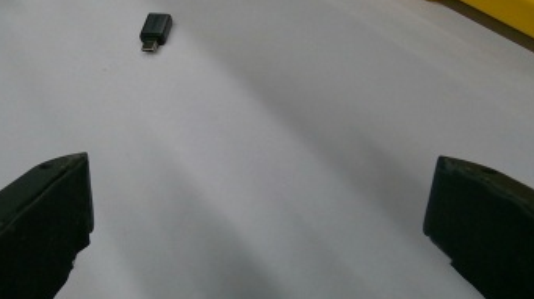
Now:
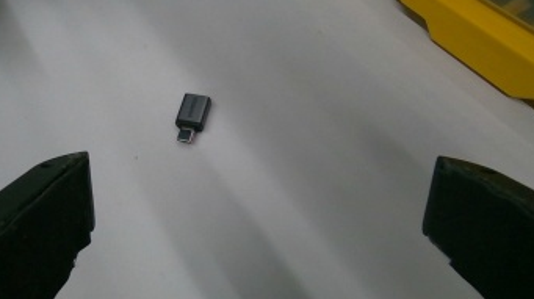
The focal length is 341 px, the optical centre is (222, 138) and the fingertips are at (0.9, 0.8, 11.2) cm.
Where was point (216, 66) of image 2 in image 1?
out of view
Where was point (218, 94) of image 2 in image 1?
[178, 16]
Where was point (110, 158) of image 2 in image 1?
[80, 73]
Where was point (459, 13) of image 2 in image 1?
out of view
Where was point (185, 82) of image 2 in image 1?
[149, 7]
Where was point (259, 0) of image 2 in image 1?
out of view
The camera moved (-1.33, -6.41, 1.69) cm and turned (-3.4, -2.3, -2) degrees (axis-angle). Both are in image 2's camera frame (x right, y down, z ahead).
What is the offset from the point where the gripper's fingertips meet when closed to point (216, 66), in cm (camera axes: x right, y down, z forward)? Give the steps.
Same point in image 1: out of view, so can't triangulate
Estimated depth ≈ 19.7 cm
Right of the camera = (x - centre x) × depth / focal length = (216 - 222) × 19.7 / 341 = -0.3 cm
Down from the camera = (y - centre y) × depth / focal length = (66 - 138) × 19.7 / 341 = -4.2 cm
From the fingertips = (right, down, depth) - fingertips = (-0.3, -4.2, 19.7) - (0.9, 0.8, 11.2) = (-1.2, -5.0, 8.5) cm
Between the fingers? no
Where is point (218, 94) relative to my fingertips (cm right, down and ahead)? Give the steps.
Same point in image 1: (178, 16)
Lens distortion: small
With the camera's turn undone = (178, 16) rotated by (3.4, 2.3, 2) degrees = (196, -8)
Disparity in y = -8 - 94 = -102 px
Pixels from centre = -8 - 138 = -146 px
Depth = (focal length × move down - pixels from centre × move ahead) / disparity = (341 × (-6.41) - (-146) × 1.69) / (-102) = (-2185.81 - (-246.74)) / (-102) = -1939.07 / (-102) = 19.0 cm
Right of the camera = (x - centre x) × depth / focal length = (218 - 222) × 19.0 / 341 = -0.2 cm
Down from the camera = (y - centre y) × depth / focal length = (94 - 138) × 19.0 / 341 = -2.5 cm
From the fingertips = (right, down, depth) - fingertips = (-0.2, -2.5, 19.0) - (0.9, 0.8, 11.2) = (-1.1, -3.3, 7.8) cm
Between the fingers? no
